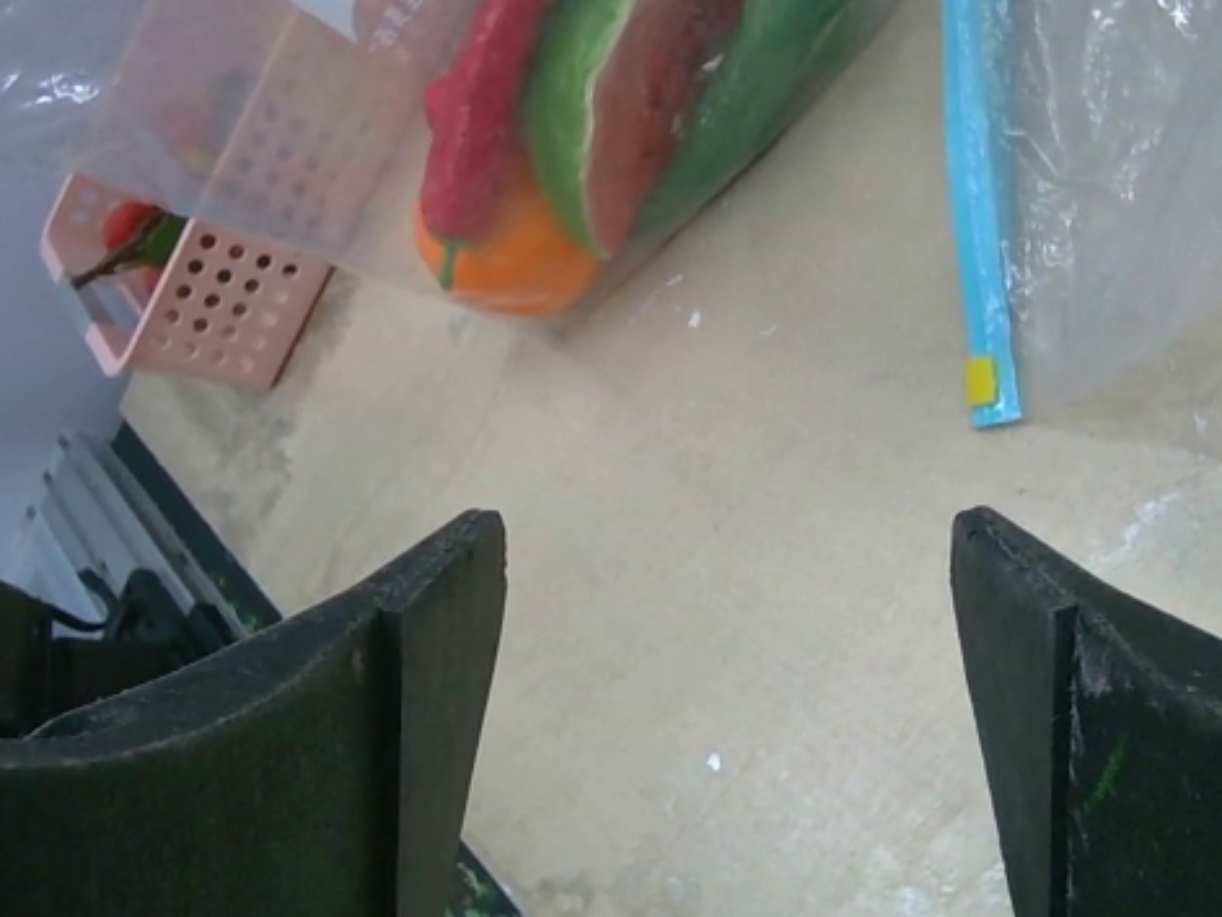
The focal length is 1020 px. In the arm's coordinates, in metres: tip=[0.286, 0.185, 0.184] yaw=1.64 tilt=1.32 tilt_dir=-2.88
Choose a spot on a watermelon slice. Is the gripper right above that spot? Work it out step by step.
Watermelon slice: at (651, 6)
Going straight down, the gripper lands at: (1109, 650)
Offset right in the picture ~ -0.090 m
Offset up in the picture ~ 0.204 m
Picture right, in the arm's axes = (cos(yaw), sin(yaw)) = (cos(1.64), sin(1.64)) = (-0.069, 0.998)
Picture up, in the arm's axes = (-sin(yaw), cos(yaw)) = (-0.998, -0.069)
Move = offset right * picture right + offset up * picture up = -0.090 * (-0.069, 0.998) + 0.204 * (-0.998, -0.069) = (-0.197, -0.104) m
Target = tip + move = (0.286, 0.185) + (-0.197, -0.104) = (0.089, 0.081) m
Distance to move = sqrt((-0.197)**2 + (-0.104)**2) = 0.223 m
Lined up (within 0.02 m)? 0.223 >= 0.02, so no
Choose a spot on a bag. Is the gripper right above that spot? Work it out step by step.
Bag: at (1168, 128)
Going straight down, the gripper lands at: (1109, 650)
Offset right in the picture ~ 0.040 m
Offset up in the picture ~ 0.148 m
Picture right, in the arm's axes = (cos(yaw), sin(yaw)) = (cos(1.64), sin(1.64)) = (-0.069, 0.998)
Picture up, in the arm's axes = (-sin(yaw), cos(yaw)) = (-0.998, -0.069)
Move = offset right * picture right + offset up * picture up = 0.040 * (-0.069, 0.998) + 0.148 * (-0.998, -0.069) = (-0.150, 0.030) m
Target = tip + move = (0.286, 0.185) + (-0.150, 0.030) = (0.136, 0.215) m
Distance to move = sqrt((-0.150)**2 + 0.030**2) = 0.153 m
Lined up (within 0.02 m)? 0.153 >= 0.02, so no
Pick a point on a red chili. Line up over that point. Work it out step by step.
Red chili: at (472, 102)
Going straight down, the gripper lands at: (1109, 650)
Offset right in the picture ~ -0.149 m
Offset up in the picture ~ 0.181 m
Picture right, in the arm's axes = (cos(yaw), sin(yaw)) = (cos(1.64), sin(1.64)) = (-0.069, 0.998)
Picture up, in the arm's axes = (-sin(yaw), cos(yaw)) = (-0.998, -0.069)
Move = offset right * picture right + offset up * picture up = -0.149 * (-0.069, 0.998) + 0.181 * (-0.998, -0.069) = (-0.170, -0.161) m
Target = tip + move = (0.286, 0.185) + (-0.170, -0.161) = (0.116, 0.024) m
Distance to move = sqrt((-0.170)**2 + (-0.161)**2) = 0.234 m
Lined up already (within 0.02 m)? 0.234 >= 0.02, so no
